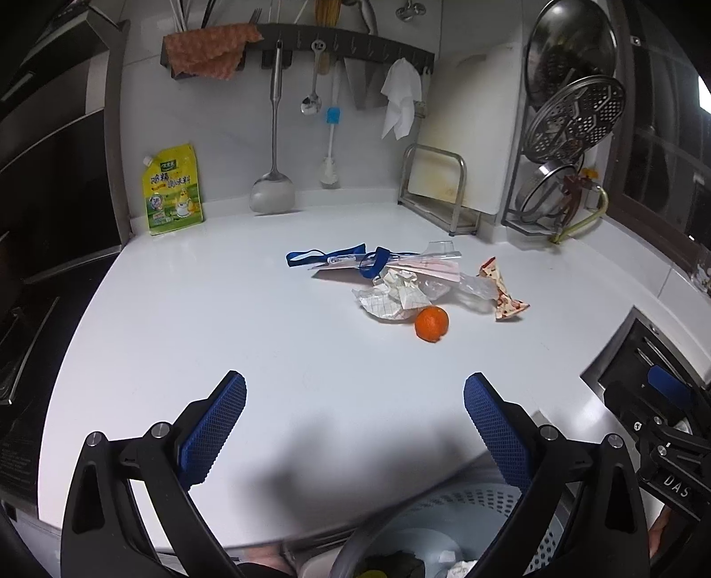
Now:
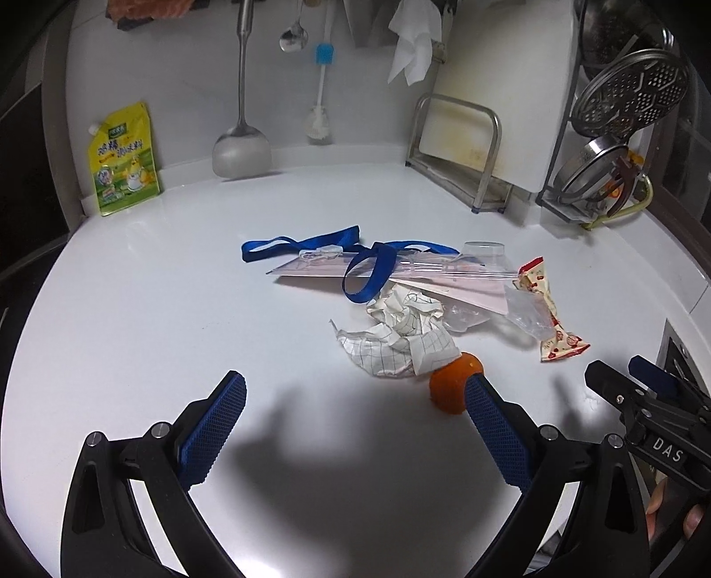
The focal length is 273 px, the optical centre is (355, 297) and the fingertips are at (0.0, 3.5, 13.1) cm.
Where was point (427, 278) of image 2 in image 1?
[409, 265]
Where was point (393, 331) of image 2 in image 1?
[389, 287]
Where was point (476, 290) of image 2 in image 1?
[440, 271]
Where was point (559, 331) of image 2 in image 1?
[505, 298]
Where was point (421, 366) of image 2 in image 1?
[406, 303]
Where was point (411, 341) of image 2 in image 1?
[399, 290]
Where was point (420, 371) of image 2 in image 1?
[405, 307]
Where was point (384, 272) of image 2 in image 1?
[382, 261]
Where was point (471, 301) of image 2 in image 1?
[436, 275]
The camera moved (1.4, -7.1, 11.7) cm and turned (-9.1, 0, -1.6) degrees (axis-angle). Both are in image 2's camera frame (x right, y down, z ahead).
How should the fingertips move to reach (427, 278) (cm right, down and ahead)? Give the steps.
In image 1: (409, 265)
Lens distortion: small
Corrected for the turn = (409, 265) rotated by (9.1, 0, 1.6) degrees = (412, 221)
Parallax in y = 221 - 278 = -57 px
Pixels from centre = 221 - 297 = -76 px
Depth = (focal length * move down - pixels from centre * move ahead) / parallax = (273 * (-7.1) - (-76) * 11.7) / (-57) = (-1938.3 - (-889.2)) / (-57) = -1049.1 / (-57) = 18.4 cm
Right of the camera = (x - centre x) * depth / focal length = (427 - 355) * 18.4 / 273 = 4.9 cm
Down from the camera = (y - centre y) * depth / focal length = (278 - 297) * 18.4 / 273 = -1.3 cm
From the fingertips = (right, down, depth) - fingertips = (4.9, -1.3, 18.4) - (0.0, 3.5, 13.1) = (4.9, -4.8, 5.3) cm
Between the fingers? no
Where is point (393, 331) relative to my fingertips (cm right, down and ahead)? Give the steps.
In image 1: (389, 287)
Lens distortion: small
Corrected for the turn = (389, 287) rotated by (9.1, 0, 1.6) degrees = (391, 244)
Parallax in y = 244 - 331 = -87 px
Pixels from centre = 244 - 297 = -53 px
Depth = (focal length * move down - pixels from centre * move ahead) / parallax = (273 * (-7.1) - (-53) * 11.7) / (-87) = (-1938.3 - (-620.1)) / (-87) = -1318.2 / (-87) = 15.2 cm
Right of the camera = (x - centre x) * depth / focal length = (393 - 355) * 15.2 / 273 = 2.1 cm
Down from the camera = (y - centre y) * depth / focal length = (331 - 297) * 15.2 / 273 = 1.9 cm
From the fingertips = (right, down, depth) - fingertips = (2.1, 1.9, 15.2) - (0.0, 3.5, 13.1) = (2.1, -1.6, 2.1) cm
Between the fingers? no
